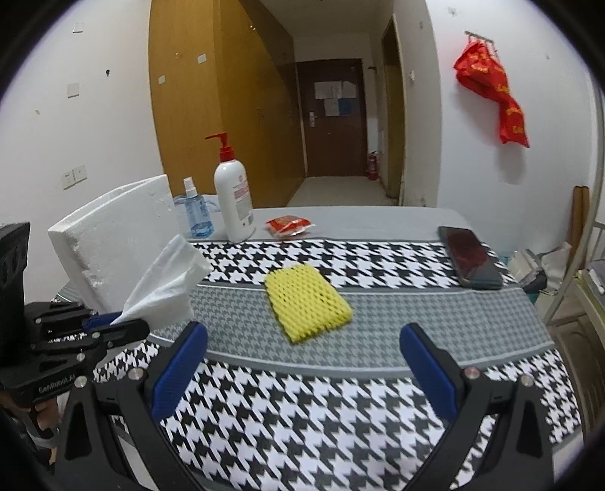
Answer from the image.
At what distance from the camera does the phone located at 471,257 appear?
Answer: 28.1 cm
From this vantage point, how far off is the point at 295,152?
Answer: 303.8 cm
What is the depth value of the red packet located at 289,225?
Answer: 39.5 cm
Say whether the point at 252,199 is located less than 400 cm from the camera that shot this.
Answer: yes
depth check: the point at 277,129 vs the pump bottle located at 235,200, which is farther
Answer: the point at 277,129
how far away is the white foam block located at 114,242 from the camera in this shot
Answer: 20.5 cm
